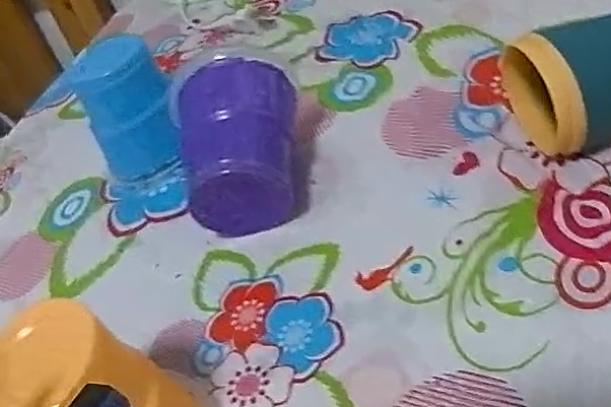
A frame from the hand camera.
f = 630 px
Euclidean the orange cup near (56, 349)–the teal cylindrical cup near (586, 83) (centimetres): 24
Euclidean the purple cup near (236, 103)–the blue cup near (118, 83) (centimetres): 9
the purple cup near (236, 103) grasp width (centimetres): 6
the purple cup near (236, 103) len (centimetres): 10
